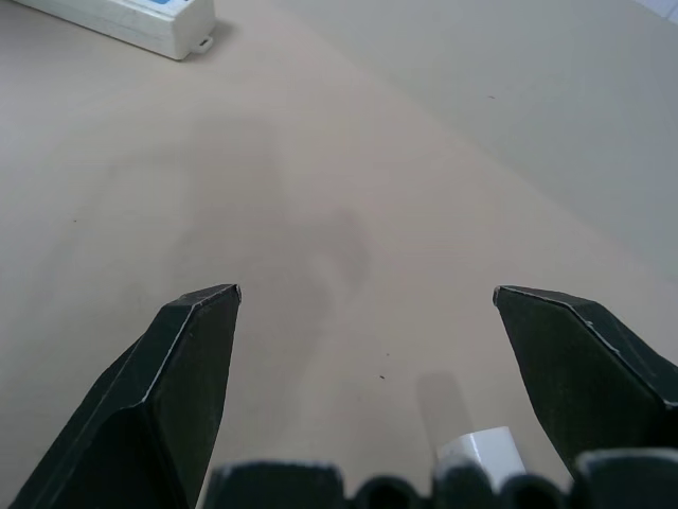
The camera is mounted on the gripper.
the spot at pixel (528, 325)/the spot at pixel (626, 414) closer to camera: The spot at pixel (626, 414)
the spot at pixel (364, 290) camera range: 21.9 cm
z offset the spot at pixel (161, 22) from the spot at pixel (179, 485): 21.7 cm
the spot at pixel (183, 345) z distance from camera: 6.8 cm
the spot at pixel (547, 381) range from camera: 8.3 cm
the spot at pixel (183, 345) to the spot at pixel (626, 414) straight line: 7.0 cm
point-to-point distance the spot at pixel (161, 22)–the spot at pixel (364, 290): 23.0 cm
